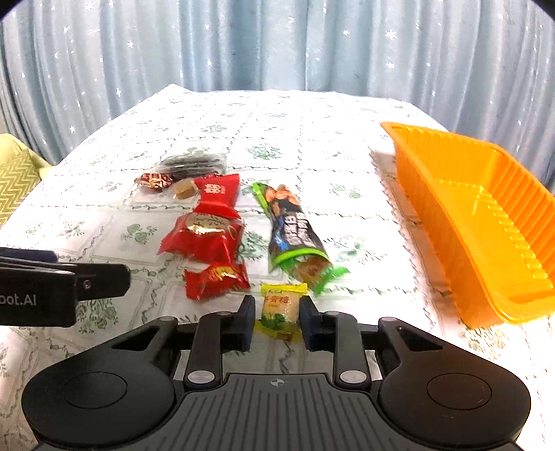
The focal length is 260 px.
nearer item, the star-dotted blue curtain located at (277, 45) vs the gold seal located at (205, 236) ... The gold seal
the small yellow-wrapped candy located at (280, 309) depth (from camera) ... 5.5 inches
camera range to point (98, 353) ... 2.2 inches
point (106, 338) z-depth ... 5.9 inches
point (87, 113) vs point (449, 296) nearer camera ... Point (449, 296)
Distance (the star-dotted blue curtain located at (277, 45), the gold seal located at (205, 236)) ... 26.6 inches
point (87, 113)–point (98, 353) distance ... 45.2 inches
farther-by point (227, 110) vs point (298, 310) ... 14.2 inches
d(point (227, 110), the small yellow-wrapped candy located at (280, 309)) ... 19.2 inches
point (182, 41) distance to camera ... 23.4 inches
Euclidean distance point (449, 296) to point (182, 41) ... 35.2 inches
